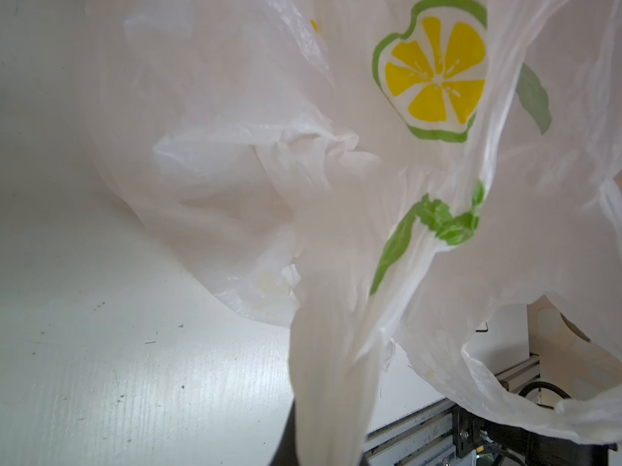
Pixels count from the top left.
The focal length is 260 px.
1. So how far away from us is the spot at pixel (x=39, y=114) in this picture?
[1] 17.5cm [2] 8.3cm
1
2. Tell me how much more distant the spot at pixel (x=231, y=418) is than the spot at pixel (x=122, y=263).
[1] 5.6cm [2] 3.1cm
2
3. From the camera, how far is the spot at pixel (x=14, y=110)?
[1] 32.8cm [2] 63.6cm [3] 17.0cm
3
4. How far into the scene is the spot at pixel (x=204, y=435), counting from the camera?
[1] 34.2cm [2] 55.2cm [3] 21.2cm
3
5. Checking: how far is the spot at pixel (x=133, y=384) from my camera right now?
[1] 28.2cm [2] 19.1cm [3] 12.9cm
2
6. Distance from the spot at pixel (x=204, y=435) to the spot at pixel (x=122, y=263)?
[1] 14.3cm [2] 7.4cm
1
7. Could you estimate how far the spot at pixel (x=338, y=403) is from the camera?
[1] 18.4cm [2] 29.3cm [3] 11.6cm [4] 7.3cm
4
8. How far is the spot at pixel (x=231, y=418) to the spot at pixel (x=338, y=403)?
[1] 4.8cm [2] 19.8cm [3] 9.7cm
2
